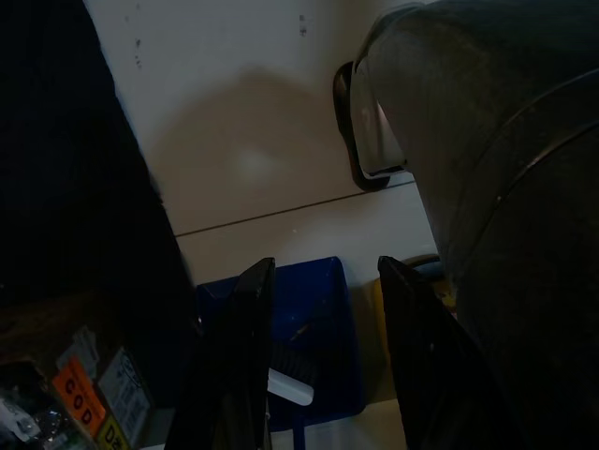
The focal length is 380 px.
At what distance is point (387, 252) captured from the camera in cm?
56.6

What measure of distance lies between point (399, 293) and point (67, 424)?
532 mm

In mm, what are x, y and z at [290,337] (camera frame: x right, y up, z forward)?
(-21, -181, 616)

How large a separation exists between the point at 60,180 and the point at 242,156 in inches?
9.51

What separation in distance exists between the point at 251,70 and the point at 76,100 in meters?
0.22

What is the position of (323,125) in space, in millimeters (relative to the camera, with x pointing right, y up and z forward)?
(25, 127, 490)

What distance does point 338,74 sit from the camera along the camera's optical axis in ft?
1.52

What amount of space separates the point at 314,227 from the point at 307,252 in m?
0.04

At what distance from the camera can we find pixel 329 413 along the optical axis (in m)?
0.60

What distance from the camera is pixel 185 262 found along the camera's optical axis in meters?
0.56

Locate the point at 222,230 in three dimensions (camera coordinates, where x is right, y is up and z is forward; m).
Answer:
(-0.114, -0.007, 0.542)

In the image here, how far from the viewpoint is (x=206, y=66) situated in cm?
46.0

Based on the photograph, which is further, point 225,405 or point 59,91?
point 59,91

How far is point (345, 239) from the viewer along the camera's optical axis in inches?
21.94

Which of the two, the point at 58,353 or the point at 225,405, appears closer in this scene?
the point at 225,405

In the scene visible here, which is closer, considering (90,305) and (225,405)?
(225,405)

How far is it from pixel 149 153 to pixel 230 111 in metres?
0.12

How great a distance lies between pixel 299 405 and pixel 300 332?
0.11 m

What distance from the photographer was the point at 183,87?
0.47m

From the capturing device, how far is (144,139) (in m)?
0.49

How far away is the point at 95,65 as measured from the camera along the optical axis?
452 millimetres
